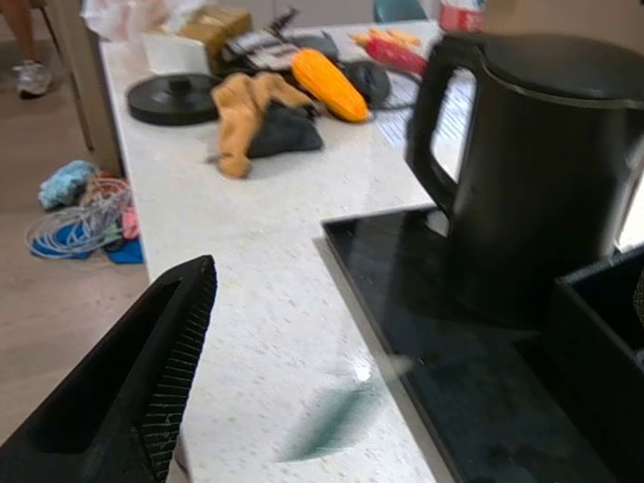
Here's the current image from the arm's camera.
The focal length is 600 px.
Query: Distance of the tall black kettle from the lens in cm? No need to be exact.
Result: 42cm
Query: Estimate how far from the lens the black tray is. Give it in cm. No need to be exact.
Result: 43cm
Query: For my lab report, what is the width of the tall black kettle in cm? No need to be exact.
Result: 21cm
